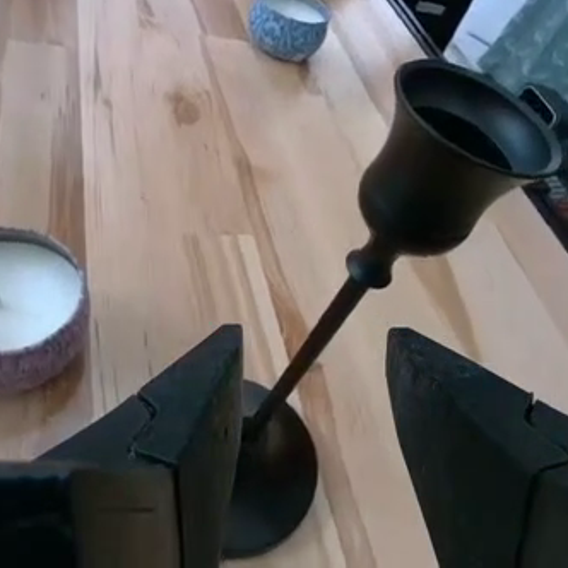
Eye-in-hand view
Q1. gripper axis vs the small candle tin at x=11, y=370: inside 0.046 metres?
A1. no

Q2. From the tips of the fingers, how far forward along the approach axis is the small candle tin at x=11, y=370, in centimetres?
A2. The small candle tin at x=11, y=370 lies ahead of the gripper tips, along the gripper axis, by 7.2 centimetres.

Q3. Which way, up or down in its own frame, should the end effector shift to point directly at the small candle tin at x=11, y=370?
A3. In the tool frame, pointing straight at the small candle tin at x=11, y=370 requires the gripper to move down.

